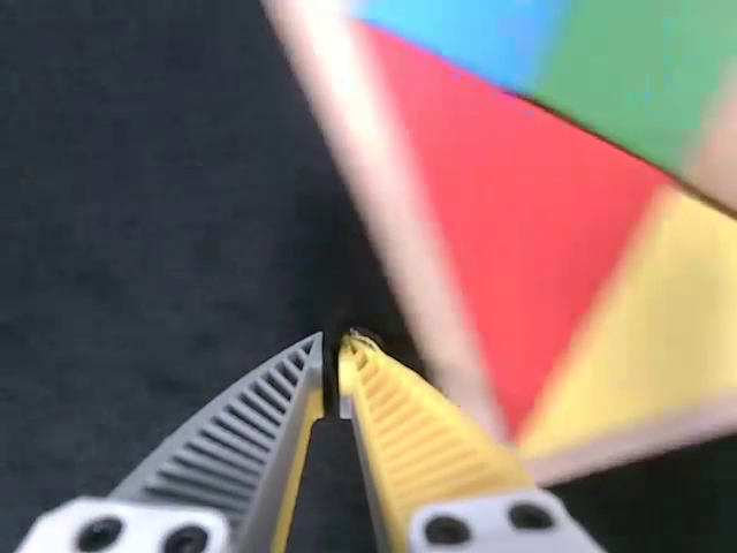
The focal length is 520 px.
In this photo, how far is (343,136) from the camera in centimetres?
10.6

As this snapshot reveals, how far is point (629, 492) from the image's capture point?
0.135m

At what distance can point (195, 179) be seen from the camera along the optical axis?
0.109 m

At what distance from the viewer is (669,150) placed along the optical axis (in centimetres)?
10.6

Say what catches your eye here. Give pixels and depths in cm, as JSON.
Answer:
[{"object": "red triangle", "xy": [517, 230], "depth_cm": 11.1}]

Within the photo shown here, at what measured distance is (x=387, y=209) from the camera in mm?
110

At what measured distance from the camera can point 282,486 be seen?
0.091m

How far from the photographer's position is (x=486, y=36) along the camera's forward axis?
0.100 metres

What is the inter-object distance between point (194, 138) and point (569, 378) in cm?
9.9

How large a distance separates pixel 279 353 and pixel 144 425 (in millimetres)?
38

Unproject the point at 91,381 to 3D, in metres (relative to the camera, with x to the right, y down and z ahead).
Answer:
(-0.062, 0.026, 0.123)

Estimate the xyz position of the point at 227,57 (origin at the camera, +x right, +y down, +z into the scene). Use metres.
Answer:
(-0.025, -0.041, 0.101)

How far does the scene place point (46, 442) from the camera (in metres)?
0.128

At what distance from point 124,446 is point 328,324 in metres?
0.059

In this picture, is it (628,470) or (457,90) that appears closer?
(457,90)

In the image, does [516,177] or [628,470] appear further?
[628,470]

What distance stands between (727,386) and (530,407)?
46 mm

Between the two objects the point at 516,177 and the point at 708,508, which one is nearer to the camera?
the point at 516,177
